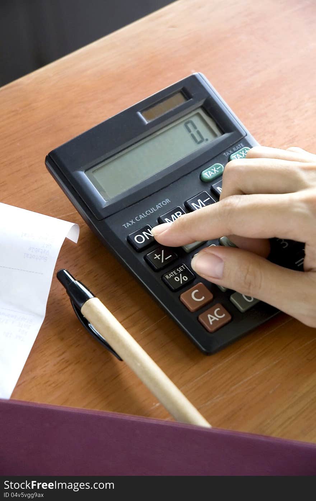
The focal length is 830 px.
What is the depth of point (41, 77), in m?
0.511
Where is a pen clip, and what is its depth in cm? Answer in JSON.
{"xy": [93, 331], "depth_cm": 39.9}
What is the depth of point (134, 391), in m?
0.385
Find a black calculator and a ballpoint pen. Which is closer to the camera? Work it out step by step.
Black calculator: pixel (165, 189), depth ≈ 43.2 cm
Ballpoint pen: pixel (127, 349), depth ≈ 37.1 cm
Depths: 37.1 < 43.2
Answer: ballpoint pen
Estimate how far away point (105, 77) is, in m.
0.507
